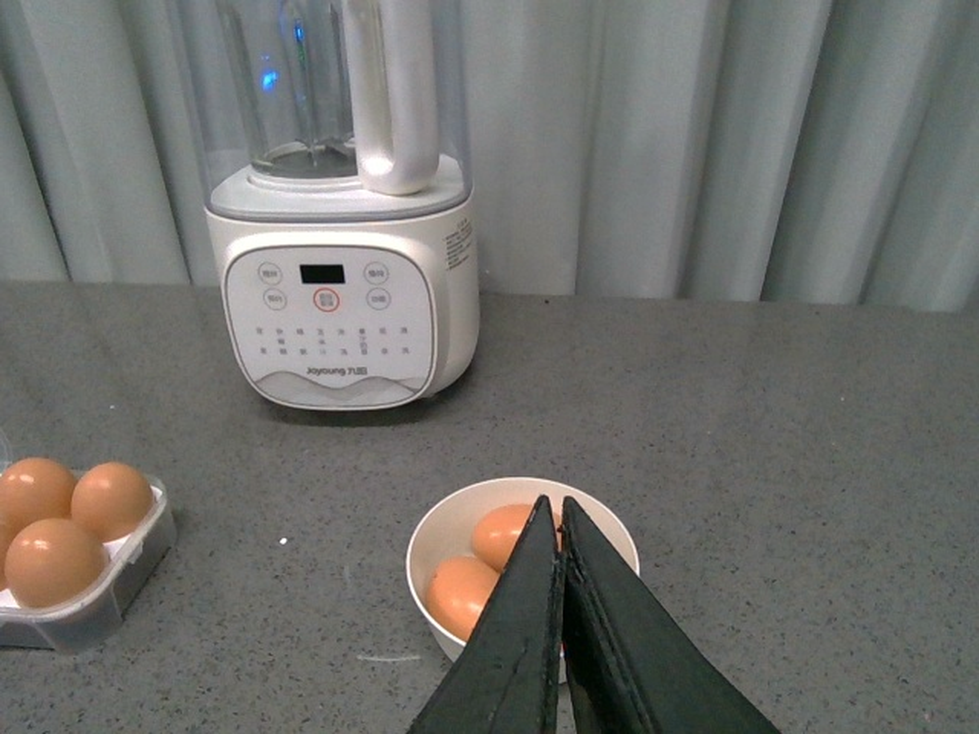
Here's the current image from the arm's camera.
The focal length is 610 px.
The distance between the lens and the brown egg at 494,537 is 33.6 cm.
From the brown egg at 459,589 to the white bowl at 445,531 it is 4.6 cm.
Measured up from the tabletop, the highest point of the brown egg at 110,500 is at 6.0 cm.
